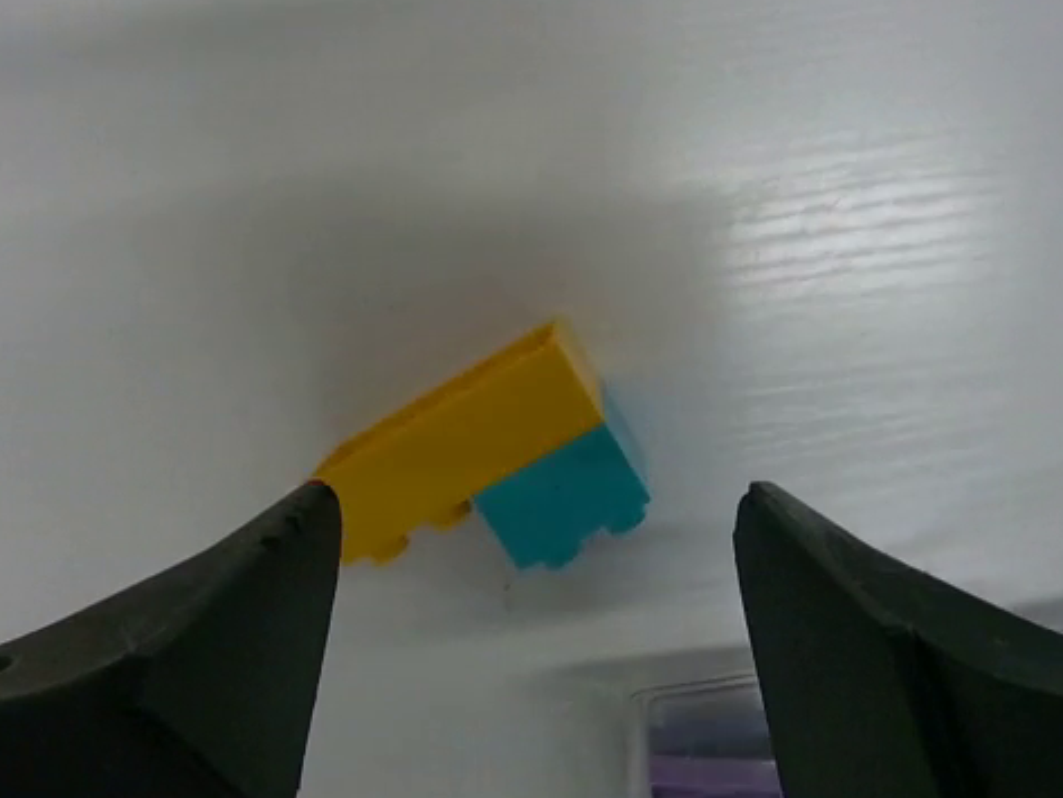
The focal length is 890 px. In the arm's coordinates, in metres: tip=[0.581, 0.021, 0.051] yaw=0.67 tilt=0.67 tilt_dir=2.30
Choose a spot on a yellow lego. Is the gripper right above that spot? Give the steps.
Yellow lego: at (414, 470)
Spot straight below the gripper: (544, 457)
Gap right in the image ≈ -0.026 m
Gap up in the image ≈ -0.002 m
Image right, in the arm's axes = (cos(yaw), sin(yaw)) = (cos(0.67), sin(0.67)) = (0.784, 0.621)
Image up, in the arm's axes = (-sin(yaw), cos(yaw)) = (-0.621, 0.784)
Move = gap right · image right + gap up · image up = -0.026 · (0.784, 0.621) + (-0.002) · (-0.621, 0.784) = (-0.019, -0.018) m
Goal = tip + move = (0.581, 0.021) + (-0.019, -0.018) = (0.562, 0.003) m
Length of the move = √((-0.019)² + (-0.018)²) = 0.026 m
Lined up (within 0.02 m)? 0.026 ≥ 0.02, so no
